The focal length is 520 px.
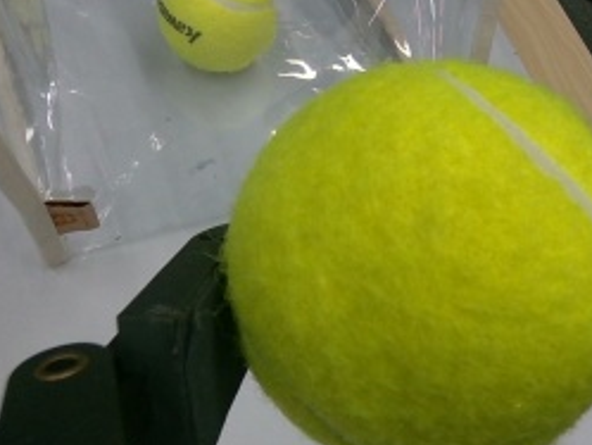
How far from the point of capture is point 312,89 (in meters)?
0.35

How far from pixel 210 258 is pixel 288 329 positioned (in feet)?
0.08

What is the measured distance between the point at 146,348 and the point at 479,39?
0.38 metres

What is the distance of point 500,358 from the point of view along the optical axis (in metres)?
0.06

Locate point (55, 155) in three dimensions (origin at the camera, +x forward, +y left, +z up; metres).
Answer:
(0.308, 0.130, 0.037)

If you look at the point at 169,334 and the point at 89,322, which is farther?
the point at 89,322

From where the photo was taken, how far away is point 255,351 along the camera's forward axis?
7.8 cm

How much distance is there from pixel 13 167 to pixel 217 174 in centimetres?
12.5

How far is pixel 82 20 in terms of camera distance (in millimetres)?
345

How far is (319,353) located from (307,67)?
31.2cm

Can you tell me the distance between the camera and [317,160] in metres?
0.07

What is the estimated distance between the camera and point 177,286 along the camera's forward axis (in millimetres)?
78

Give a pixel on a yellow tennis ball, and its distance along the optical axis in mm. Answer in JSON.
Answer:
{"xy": [433, 262], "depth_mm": 60}

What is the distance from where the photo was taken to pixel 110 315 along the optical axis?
0.28 metres

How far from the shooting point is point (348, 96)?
0.07m

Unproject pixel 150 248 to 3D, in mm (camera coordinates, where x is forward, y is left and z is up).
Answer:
(293, 76, -14)

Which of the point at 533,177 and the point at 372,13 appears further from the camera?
the point at 372,13

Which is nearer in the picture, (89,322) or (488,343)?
(488,343)
